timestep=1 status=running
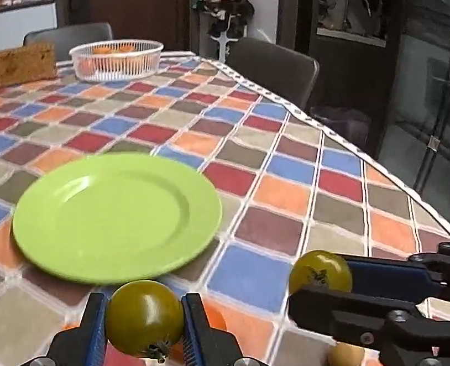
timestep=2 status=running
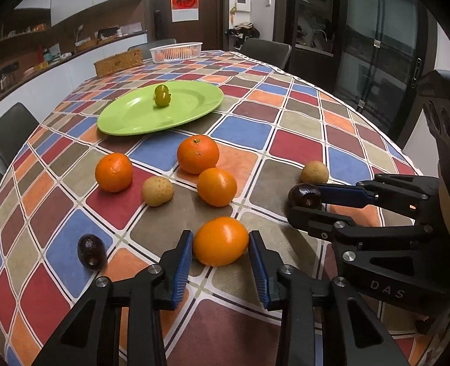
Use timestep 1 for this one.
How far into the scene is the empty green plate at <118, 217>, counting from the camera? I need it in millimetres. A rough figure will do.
Around 340 mm.
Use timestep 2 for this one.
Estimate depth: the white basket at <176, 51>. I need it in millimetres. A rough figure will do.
Around 611 mm.
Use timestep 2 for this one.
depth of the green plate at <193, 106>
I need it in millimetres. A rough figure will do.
Around 274 mm.
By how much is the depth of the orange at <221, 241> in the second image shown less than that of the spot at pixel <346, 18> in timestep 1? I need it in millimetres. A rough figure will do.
2476 mm.
